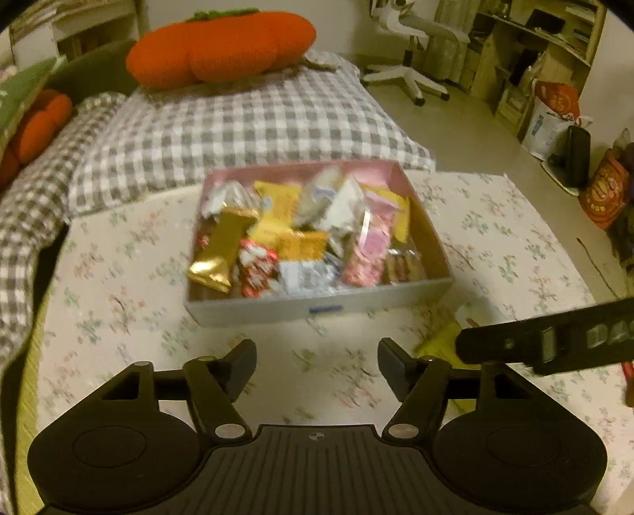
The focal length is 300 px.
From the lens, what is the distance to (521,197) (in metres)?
0.436

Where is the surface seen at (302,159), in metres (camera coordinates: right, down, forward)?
(-0.022, -0.159, 0.393)

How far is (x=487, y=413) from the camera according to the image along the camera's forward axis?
0.061m

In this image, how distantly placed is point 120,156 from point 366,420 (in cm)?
44.8

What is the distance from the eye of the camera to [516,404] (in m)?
0.061

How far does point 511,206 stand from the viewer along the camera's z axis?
415 mm

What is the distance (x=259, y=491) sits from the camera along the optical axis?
0.042 meters

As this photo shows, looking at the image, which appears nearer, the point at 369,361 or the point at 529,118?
the point at 369,361

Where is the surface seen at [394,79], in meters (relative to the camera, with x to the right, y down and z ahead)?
(0.479, -1.220, 1.521)

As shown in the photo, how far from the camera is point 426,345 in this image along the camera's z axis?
0.826ft

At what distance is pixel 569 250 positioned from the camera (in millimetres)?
843

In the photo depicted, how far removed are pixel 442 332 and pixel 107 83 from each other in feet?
2.768

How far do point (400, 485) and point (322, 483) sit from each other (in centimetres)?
1.5

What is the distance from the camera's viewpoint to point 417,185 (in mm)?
411

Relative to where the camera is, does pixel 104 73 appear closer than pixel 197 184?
No

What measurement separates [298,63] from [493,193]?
0.472 meters

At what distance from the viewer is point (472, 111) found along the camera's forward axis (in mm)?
1486

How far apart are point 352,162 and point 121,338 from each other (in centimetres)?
34.4

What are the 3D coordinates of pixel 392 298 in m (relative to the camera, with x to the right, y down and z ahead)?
(0.069, 0.023, 0.270)

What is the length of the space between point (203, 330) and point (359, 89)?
50.4 cm

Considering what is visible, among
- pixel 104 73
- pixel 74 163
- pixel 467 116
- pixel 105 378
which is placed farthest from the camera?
pixel 467 116

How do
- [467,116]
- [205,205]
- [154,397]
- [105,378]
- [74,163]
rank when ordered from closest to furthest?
[154,397], [105,378], [205,205], [74,163], [467,116]

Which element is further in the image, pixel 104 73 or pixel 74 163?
pixel 104 73
